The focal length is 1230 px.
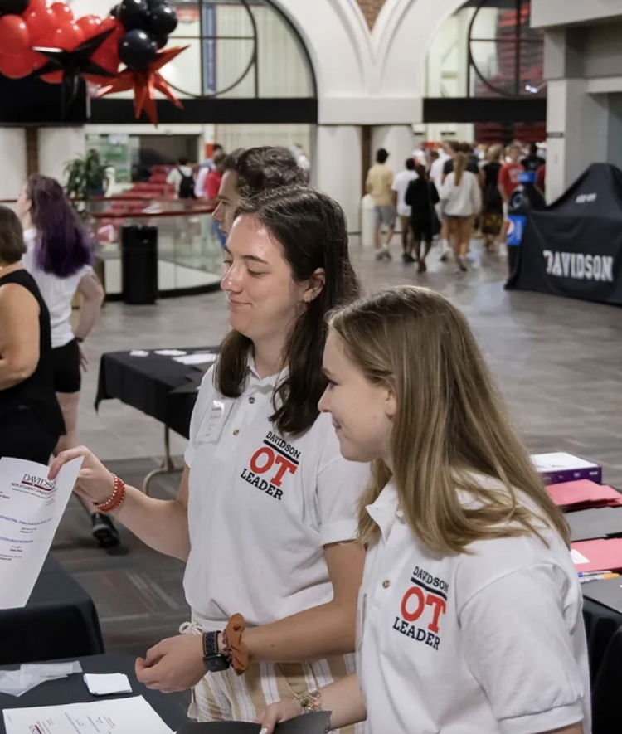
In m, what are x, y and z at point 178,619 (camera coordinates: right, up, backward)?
(-0.51, -0.98, -4.75)

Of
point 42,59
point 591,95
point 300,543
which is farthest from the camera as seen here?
point 591,95

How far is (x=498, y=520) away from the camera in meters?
1.52

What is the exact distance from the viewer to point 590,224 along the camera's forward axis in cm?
1378

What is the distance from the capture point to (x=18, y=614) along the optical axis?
9.53 feet

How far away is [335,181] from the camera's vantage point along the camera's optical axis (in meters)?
22.7

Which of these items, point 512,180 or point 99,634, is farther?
point 512,180

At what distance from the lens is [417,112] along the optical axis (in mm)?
23125

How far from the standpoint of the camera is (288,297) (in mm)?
2115

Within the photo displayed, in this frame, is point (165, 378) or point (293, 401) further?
point (165, 378)

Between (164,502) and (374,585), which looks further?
(164,502)

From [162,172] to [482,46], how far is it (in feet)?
23.1

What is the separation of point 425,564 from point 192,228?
13.1 m

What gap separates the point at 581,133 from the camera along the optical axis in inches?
612

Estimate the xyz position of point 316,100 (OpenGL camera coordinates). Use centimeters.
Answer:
(10, 492, -2266)

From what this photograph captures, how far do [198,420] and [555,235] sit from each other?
12.6 meters

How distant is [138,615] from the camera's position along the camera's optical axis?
4805 mm

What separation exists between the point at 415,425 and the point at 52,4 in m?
11.1

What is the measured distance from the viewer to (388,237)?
755 inches

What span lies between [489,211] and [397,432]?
62.7 ft

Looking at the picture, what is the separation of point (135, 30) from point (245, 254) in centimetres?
949

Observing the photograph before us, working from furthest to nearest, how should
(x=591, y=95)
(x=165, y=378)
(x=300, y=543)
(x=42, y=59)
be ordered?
(x=591, y=95) > (x=42, y=59) > (x=165, y=378) > (x=300, y=543)

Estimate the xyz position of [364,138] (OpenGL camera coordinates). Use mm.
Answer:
(1012, 4331, -23219)
